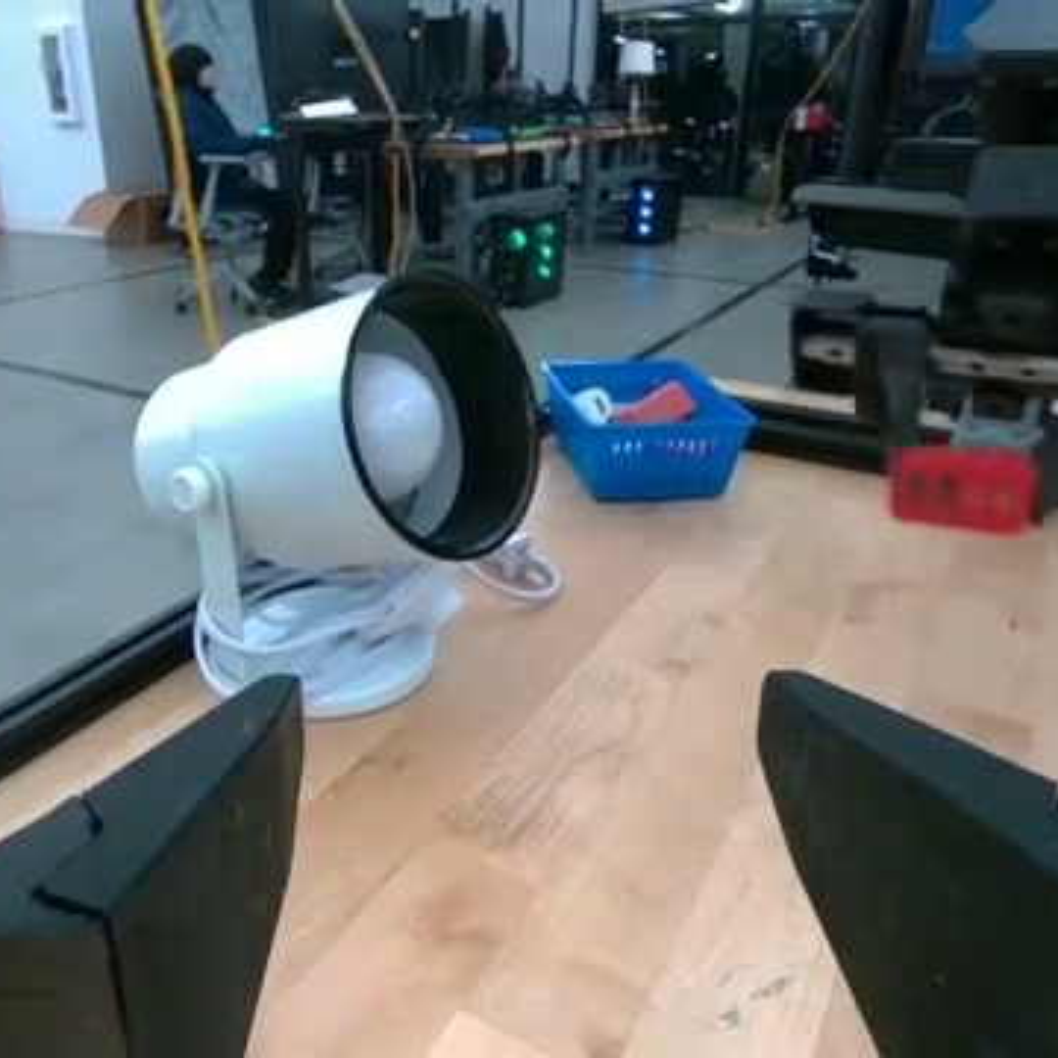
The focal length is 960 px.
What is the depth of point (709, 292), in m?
4.589
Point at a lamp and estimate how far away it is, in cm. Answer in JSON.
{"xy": [336, 445], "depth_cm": 32.1}
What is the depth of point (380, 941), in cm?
30.6
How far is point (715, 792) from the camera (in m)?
0.370
